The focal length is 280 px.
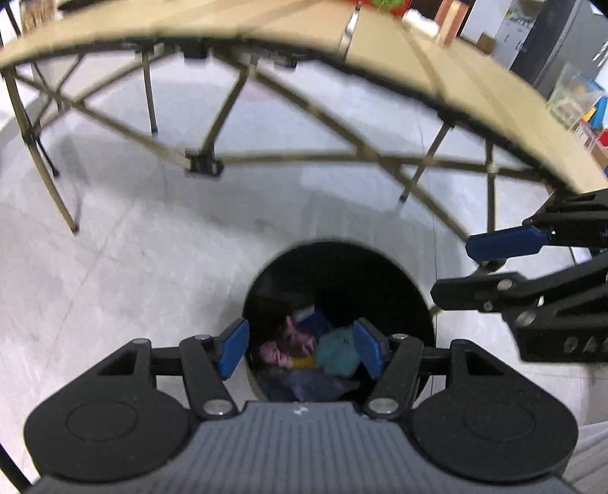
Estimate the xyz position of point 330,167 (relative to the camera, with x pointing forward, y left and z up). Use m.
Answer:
(0.831, -0.089, 0.265)

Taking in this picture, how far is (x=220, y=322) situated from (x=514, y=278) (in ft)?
1.69

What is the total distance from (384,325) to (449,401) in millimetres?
349

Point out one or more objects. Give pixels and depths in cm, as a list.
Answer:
- fluffy light-blue plush toy (336, 352): 44.7 cm
- round black trash bin (414, 300): 32.8 cm

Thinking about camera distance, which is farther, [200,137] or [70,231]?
[200,137]

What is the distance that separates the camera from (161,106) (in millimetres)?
881

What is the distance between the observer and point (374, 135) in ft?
3.24

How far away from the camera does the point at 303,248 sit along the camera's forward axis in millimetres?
328

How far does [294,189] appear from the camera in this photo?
757mm

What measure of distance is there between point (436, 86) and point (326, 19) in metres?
0.13

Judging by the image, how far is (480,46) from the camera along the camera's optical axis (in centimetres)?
235.8

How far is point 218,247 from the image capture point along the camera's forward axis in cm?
62.1

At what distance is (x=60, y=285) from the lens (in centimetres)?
48.4

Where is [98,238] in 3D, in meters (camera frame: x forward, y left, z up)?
(0.567, 0.493, 0.040)

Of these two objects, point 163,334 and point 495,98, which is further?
point 163,334

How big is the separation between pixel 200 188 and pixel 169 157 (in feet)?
1.35

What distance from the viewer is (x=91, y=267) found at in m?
0.53

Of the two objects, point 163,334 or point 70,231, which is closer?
point 163,334
